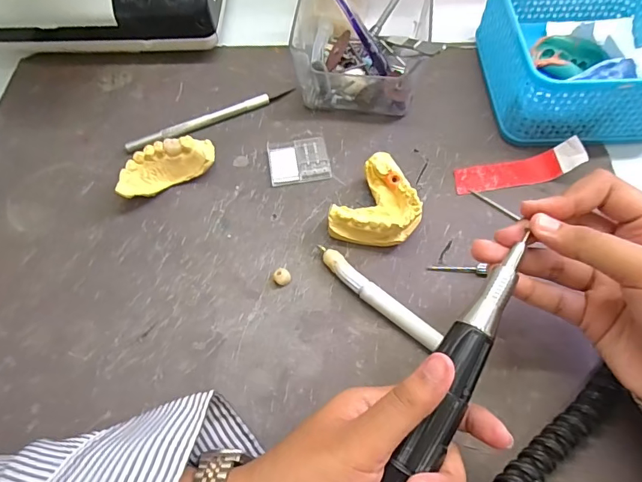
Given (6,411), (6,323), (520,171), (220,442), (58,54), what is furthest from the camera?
(58,54)

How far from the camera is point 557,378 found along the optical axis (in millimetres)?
263

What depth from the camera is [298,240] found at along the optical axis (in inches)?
12.07

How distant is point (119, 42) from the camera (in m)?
0.36

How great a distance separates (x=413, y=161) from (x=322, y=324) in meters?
0.14

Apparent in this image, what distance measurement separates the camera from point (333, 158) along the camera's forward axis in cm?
33.2

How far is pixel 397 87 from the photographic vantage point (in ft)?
1.09

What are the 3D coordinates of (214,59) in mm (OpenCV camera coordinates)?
(-92, -155, 385)

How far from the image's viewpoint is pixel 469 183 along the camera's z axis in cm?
32.1

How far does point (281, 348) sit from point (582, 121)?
0.26 meters

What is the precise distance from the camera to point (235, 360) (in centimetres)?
27.2

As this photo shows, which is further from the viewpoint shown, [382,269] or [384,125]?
[384,125]

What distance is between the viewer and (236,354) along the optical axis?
274 millimetres

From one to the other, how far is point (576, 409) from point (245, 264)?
0.694 feet

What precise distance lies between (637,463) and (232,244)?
0.27 metres

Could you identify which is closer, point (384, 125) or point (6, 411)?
point (6, 411)

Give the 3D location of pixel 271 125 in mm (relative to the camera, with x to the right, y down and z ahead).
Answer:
(-39, -90, 351)

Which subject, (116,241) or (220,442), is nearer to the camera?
(220,442)

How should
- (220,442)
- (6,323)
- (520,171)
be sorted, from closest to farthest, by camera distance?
1. (220,442)
2. (6,323)
3. (520,171)

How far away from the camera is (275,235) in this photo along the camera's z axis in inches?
12.14

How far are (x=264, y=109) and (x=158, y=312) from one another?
0.579 feet

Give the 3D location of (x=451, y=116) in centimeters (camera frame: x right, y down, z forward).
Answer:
(10.2, -9.7, 34.9)

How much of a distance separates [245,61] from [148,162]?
131 mm
